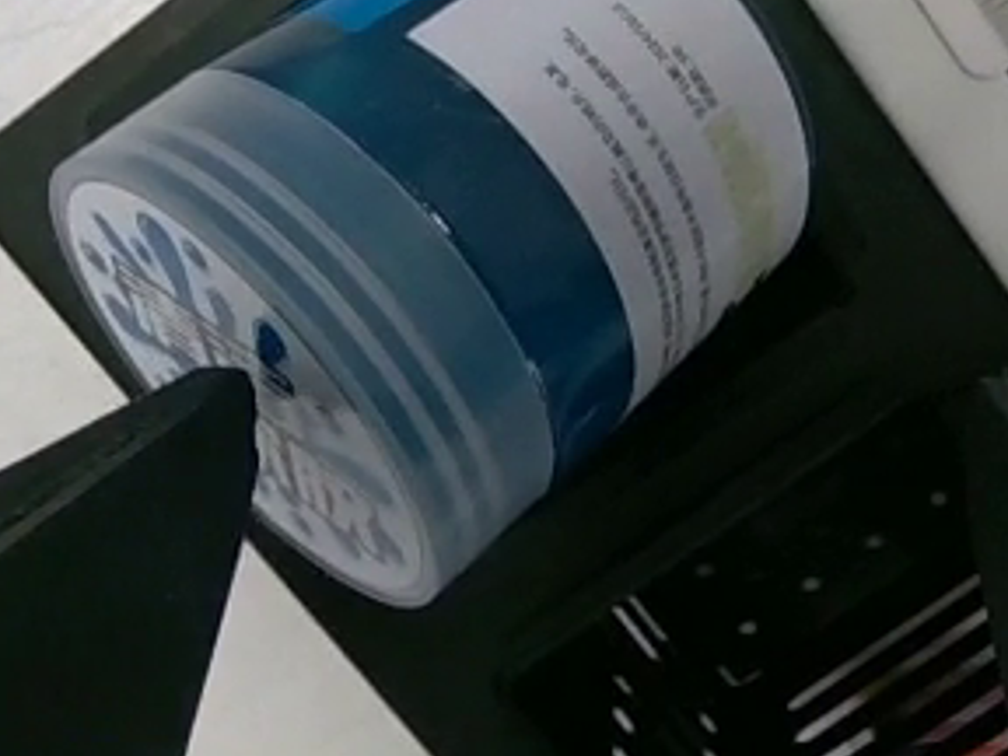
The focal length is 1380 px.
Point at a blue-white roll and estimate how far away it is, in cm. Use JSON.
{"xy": [488, 183], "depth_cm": 14.0}
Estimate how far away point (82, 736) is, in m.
0.107
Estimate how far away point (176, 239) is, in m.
0.139
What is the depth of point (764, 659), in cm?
30.7
